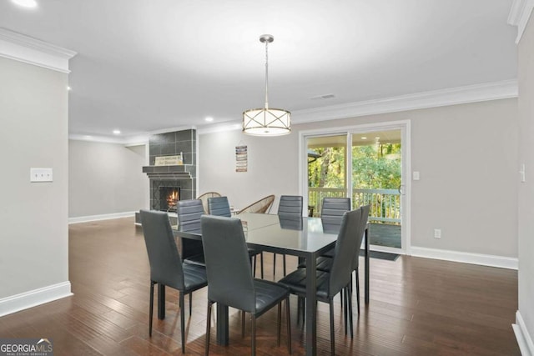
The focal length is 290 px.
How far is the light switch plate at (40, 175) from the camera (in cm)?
272.3
